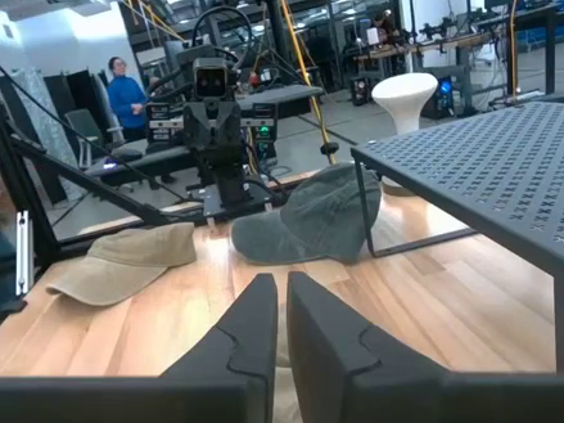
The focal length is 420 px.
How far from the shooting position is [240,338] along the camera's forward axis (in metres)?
0.068

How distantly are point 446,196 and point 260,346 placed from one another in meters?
0.258

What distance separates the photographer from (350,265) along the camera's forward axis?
51.2 cm

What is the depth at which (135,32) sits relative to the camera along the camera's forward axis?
396.6 cm

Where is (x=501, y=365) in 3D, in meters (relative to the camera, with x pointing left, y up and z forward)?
(-0.164, -0.116, 0.326)

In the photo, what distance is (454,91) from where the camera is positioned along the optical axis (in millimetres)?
4152

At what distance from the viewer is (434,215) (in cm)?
60.0

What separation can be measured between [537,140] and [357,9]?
15.216 feet

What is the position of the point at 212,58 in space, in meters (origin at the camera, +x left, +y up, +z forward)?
(0.097, 0.212, 0.575)

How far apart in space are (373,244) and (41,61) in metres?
4.482

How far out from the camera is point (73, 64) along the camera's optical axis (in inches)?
157.25

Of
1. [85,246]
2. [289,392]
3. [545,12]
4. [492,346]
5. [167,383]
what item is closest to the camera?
[167,383]

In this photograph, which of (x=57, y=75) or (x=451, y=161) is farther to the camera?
(x=57, y=75)

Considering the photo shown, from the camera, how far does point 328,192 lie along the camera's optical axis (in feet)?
1.900

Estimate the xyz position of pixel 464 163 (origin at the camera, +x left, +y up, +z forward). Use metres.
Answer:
(-0.145, 0.038, 0.349)

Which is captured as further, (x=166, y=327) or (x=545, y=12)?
(x=545, y=12)

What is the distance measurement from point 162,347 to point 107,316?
0.410ft

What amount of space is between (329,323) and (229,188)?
2.247 feet

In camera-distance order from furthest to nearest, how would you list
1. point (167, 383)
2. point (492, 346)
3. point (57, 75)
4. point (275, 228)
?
point (57, 75), point (275, 228), point (492, 346), point (167, 383)

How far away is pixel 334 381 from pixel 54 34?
4.784 m

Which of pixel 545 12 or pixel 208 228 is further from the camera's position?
pixel 545 12

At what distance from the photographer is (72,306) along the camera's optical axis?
0.551 meters

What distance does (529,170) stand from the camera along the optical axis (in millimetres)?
307
